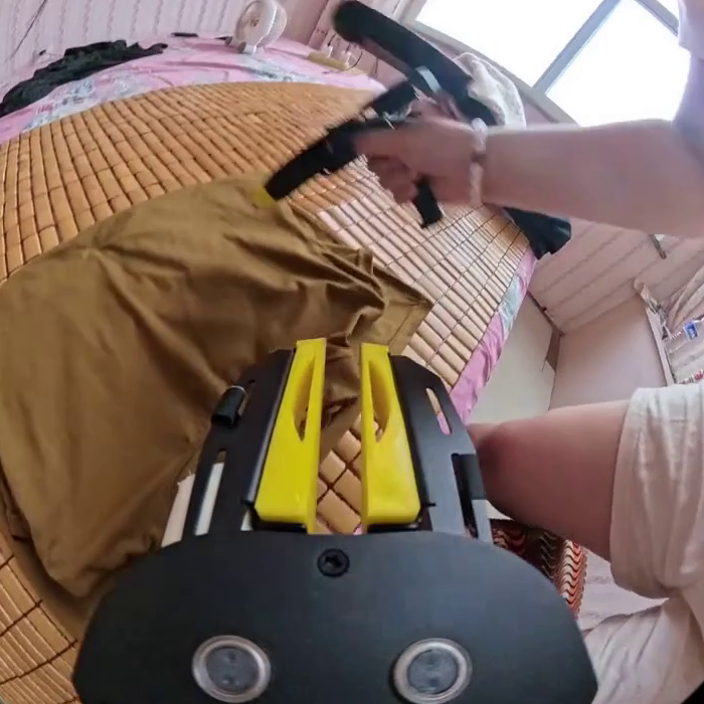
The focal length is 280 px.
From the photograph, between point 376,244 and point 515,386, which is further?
point 515,386

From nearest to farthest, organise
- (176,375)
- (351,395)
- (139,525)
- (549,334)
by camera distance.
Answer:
(139,525)
(176,375)
(351,395)
(549,334)

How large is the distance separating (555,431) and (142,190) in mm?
687

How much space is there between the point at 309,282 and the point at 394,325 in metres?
0.121

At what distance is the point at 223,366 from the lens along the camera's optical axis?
25.2 centimetres

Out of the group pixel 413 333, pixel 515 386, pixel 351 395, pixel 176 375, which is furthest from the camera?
pixel 515 386

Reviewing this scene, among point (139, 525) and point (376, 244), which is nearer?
point (139, 525)

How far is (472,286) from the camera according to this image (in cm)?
48.7

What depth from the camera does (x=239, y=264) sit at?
306mm

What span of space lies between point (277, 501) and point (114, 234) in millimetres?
370

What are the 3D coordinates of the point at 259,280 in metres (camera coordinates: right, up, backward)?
(-0.105, 0.082, -0.306)

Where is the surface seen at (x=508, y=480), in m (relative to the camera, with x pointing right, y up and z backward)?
(0.239, -0.196, -0.372)

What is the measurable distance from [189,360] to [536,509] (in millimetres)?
480

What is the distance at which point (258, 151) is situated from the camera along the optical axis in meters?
0.432

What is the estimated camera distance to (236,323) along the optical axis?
0.275 m

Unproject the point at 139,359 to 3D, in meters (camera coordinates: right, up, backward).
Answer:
(-0.195, -0.008, -0.217)

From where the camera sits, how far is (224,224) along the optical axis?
32.3 cm

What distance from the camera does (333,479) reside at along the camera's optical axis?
25.0cm

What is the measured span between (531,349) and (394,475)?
198.5cm

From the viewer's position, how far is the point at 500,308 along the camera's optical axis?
50.7 cm

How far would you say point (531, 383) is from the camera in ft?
5.005

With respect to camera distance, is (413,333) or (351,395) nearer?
(351,395)

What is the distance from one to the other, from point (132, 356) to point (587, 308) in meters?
2.531
